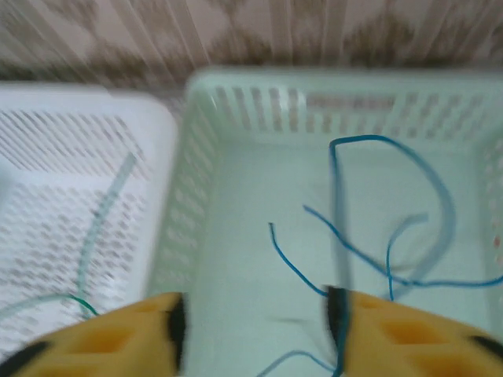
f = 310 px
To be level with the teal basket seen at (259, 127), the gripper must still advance 21.8 centimetres.
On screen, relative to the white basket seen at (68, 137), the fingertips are lower.
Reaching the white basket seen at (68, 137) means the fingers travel 15.8 centimetres left, 0.1 centimetres up and 18.6 centimetres forward.
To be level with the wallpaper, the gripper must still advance 28.1 centimetres.
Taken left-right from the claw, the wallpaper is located 15.1 centimetres left.
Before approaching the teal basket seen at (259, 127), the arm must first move 0.6 centimetres right and 0.1 centimetres up.
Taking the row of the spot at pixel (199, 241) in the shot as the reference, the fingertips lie below it.
